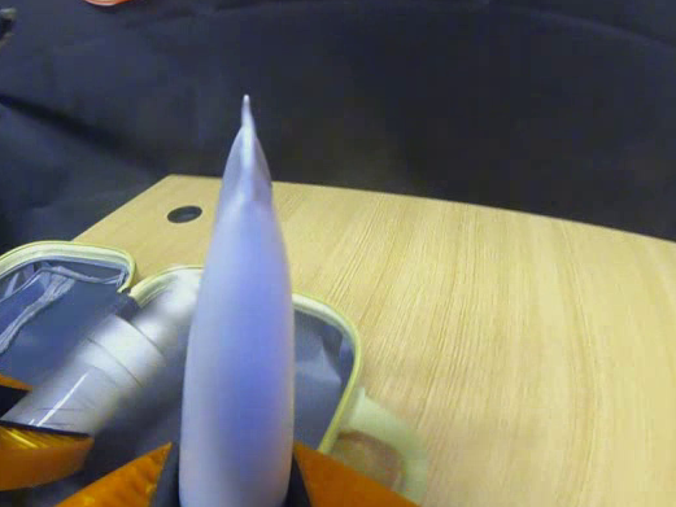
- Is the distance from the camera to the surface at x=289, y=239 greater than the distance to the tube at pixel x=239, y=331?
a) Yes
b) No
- a
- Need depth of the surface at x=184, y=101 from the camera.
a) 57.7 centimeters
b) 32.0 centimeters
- a
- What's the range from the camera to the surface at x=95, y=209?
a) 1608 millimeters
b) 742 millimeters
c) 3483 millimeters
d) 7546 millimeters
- b
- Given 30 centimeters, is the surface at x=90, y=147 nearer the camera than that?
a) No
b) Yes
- a
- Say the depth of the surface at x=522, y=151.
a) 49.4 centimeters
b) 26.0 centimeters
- a
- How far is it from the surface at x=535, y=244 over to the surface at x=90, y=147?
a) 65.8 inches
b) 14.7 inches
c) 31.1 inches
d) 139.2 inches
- c
